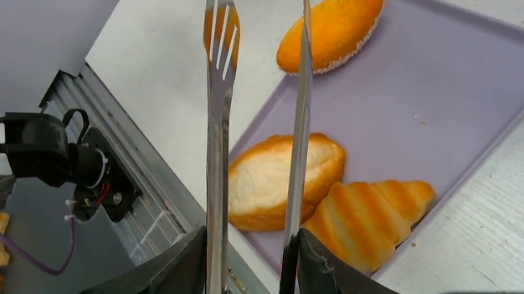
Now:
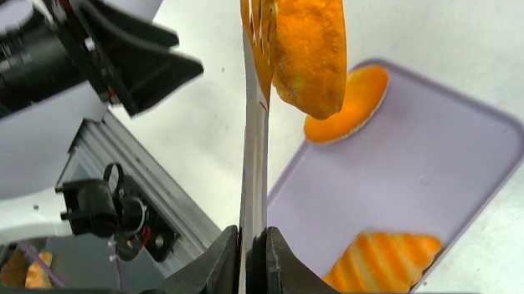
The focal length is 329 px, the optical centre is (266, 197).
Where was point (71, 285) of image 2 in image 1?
[25, 248]
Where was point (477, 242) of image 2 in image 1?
[481, 193]
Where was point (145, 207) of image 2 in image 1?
[106, 159]
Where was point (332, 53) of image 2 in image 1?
out of view
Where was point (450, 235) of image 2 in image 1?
[448, 182]
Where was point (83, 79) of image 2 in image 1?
moved
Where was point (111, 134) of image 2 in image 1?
[86, 87]
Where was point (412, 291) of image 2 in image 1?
[398, 252]
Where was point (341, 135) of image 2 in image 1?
[323, 64]
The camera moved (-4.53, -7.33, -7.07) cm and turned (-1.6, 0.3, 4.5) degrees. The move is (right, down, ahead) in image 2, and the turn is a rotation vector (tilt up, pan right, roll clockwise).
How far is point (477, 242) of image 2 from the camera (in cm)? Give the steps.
Match in image 1: (481, 193)
Lens distortion: small
Without the rotation = (481, 193) rotated by (1.6, -0.3, -4.5) degrees = (478, 167)
Shift in y = 167 - 242 = -75 px
Pixels from centre = 167 - 197 = -30 px
Depth = (focal length · move down - pixels from centre · move ahead) / shift = (329 · (-7.33) - (-30) · (-7.07)) / (-75) = (-2411.57 - 212.1) / (-75) = -2623.67 / (-75) = 35.0 cm
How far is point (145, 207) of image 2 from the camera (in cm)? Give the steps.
Match in image 1: (106, 159)
Lens distortion: small
Without the rotation = (106, 159) rotated by (1.6, -0.3, -4.5) degrees = (100, 162)
Shift in x = 100 - 145 = -45 px
Pixels from centre = 100 - 266 = -166 px
Depth = (focal length · move right - pixels from centre · move ahead) / shift = (329 · (-4.53) - (-166) · (-7.07)) / (-45) = (-1490.37 - 1173.62) / (-45) = -2663.99 / (-45) = 59.2 cm
